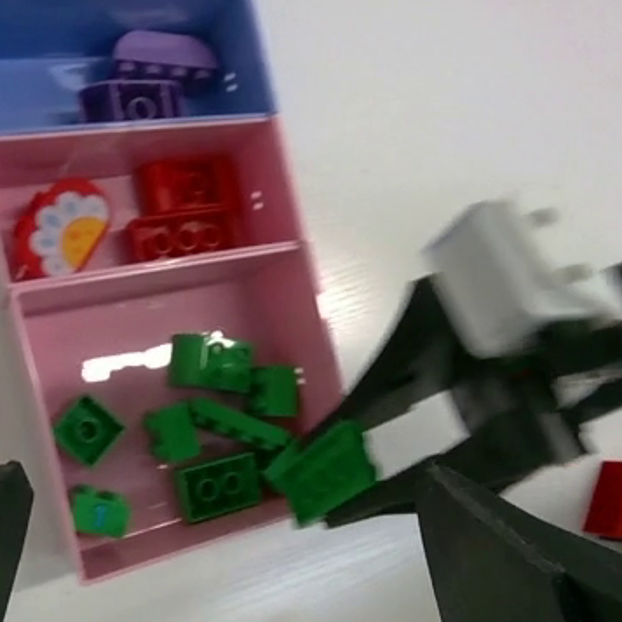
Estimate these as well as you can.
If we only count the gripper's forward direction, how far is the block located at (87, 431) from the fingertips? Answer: 15.6 centimeters
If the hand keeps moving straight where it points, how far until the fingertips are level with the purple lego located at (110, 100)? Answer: 28.9 centimeters
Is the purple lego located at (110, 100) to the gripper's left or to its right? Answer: left
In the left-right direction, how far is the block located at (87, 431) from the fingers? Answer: left 8.5 centimeters
